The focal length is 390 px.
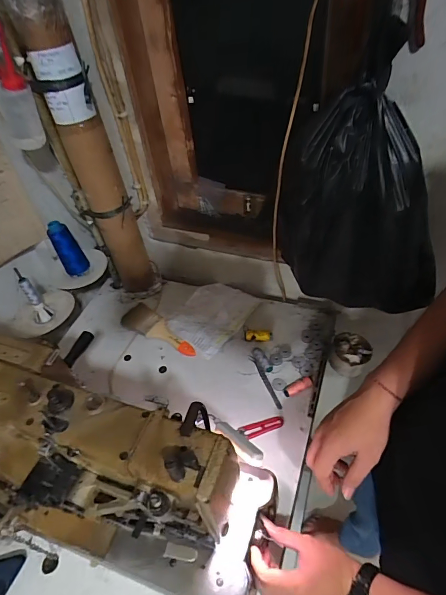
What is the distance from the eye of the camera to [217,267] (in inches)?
37.04

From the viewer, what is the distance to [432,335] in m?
0.48

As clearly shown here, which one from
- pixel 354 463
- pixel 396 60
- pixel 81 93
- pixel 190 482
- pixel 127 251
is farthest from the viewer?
pixel 127 251

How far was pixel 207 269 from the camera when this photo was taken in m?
0.95

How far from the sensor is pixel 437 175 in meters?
0.64

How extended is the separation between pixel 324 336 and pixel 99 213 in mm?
543

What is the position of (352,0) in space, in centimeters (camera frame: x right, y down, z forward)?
(21.4, -49.0, 63.7)

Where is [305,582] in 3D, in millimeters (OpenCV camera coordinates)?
(99, 342, 465)

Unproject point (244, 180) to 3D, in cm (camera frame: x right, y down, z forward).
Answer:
(7.1, -38.0, 125.4)

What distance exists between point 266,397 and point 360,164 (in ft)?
1.45

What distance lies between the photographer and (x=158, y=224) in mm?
923

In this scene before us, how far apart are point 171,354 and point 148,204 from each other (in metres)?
0.34

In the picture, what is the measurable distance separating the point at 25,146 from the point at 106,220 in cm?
21.0

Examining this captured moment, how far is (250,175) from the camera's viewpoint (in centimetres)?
124.9

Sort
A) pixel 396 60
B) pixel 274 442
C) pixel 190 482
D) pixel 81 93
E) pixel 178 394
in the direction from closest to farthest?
pixel 190 482 → pixel 396 60 → pixel 81 93 → pixel 274 442 → pixel 178 394

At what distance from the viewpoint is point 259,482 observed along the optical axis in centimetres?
55.6

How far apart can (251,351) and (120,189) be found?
423 mm

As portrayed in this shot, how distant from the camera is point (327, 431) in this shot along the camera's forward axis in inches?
19.93

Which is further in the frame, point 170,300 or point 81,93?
point 170,300

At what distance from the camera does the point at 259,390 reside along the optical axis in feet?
2.48

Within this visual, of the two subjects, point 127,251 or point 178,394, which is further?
point 127,251

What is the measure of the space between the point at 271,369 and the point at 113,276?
1.542ft

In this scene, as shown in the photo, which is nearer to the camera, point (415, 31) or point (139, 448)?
point (139, 448)
